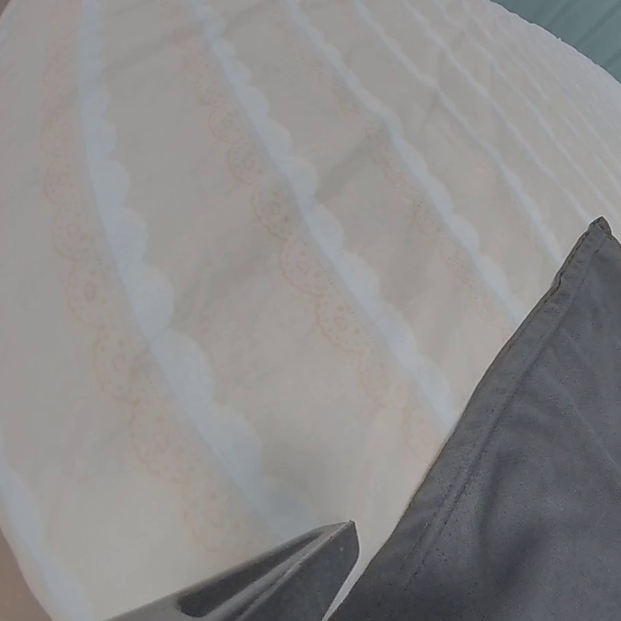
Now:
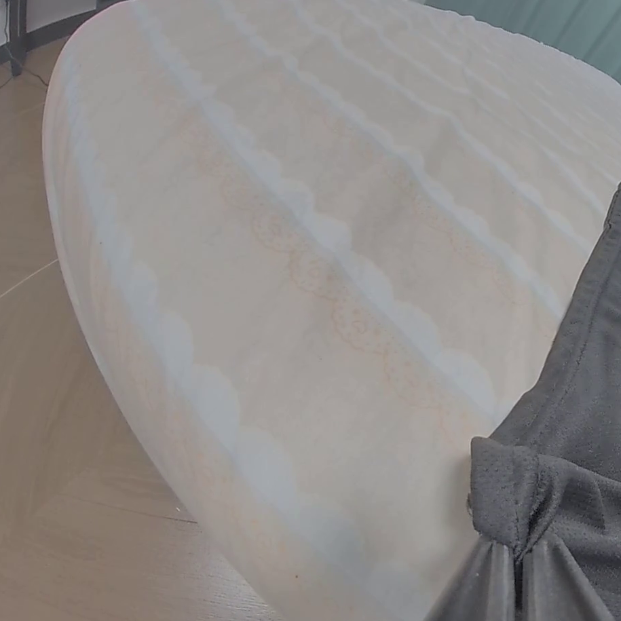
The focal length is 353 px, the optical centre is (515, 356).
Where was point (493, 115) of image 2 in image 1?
[455, 118]
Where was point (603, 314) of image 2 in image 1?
[514, 418]
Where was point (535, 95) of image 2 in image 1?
[525, 97]
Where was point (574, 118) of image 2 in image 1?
[564, 131]
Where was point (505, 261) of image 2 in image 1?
[388, 338]
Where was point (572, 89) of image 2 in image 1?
[575, 96]
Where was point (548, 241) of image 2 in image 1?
[464, 304]
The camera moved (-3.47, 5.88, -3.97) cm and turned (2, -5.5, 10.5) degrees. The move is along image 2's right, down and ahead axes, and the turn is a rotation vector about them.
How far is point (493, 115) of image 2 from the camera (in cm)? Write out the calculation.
In image 1: (455, 118)
Lens distortion: too large to triangulate
Estimated depth ≈ 28.9 cm
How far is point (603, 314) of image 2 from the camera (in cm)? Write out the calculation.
In image 1: (514, 418)
Lens distortion: small
Corrected for the turn = (514, 418) rotated by (-2, 5.5, -10.5) degrees = (561, 427)
Parallax in y = 427 - 314 = 113 px
Pixels from centre = 427 - 356 = 71 px
Depth = (focal length * move down - pixels from centre * move ahead) / parallax = (353 * 5.88 - 71 * (-3.97)) / 113 = (2075.64 - (-281.87)) / 113 = 2357.51 / 113 = 20.9 cm
